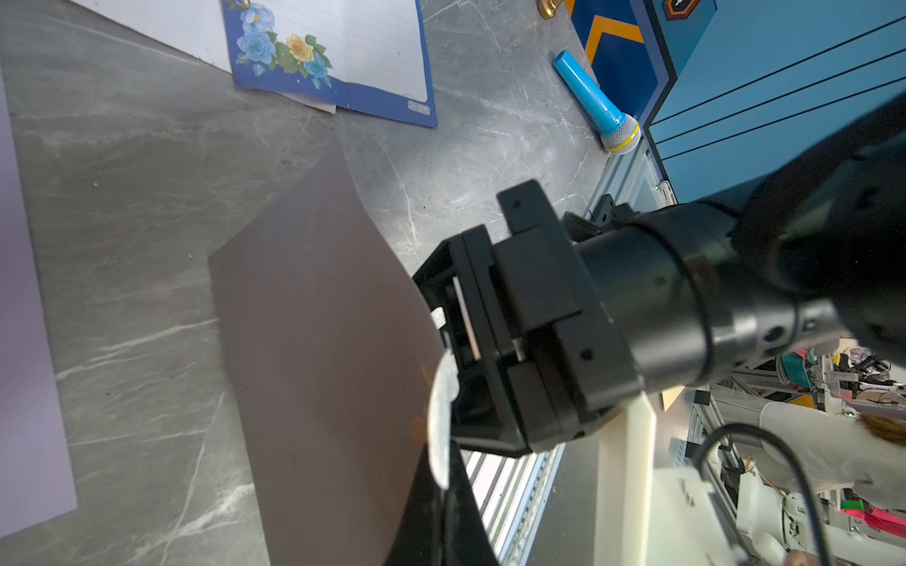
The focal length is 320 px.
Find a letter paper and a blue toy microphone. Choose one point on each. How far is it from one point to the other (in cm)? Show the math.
Letter paper: at (332, 54), depth ≈ 24.8 cm
Blue toy microphone: at (595, 105), depth ≈ 45.5 cm
Difference across the image ≈ 31.3 cm
Depth difference = 45.5 - 24.8 = 20.7 cm
Distance = √(difference across the image² + depth difference²) = √(31.3² + 20.7²) = 37.5 cm
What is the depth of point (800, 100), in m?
0.467
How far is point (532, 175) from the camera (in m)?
0.392
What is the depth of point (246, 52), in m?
0.213
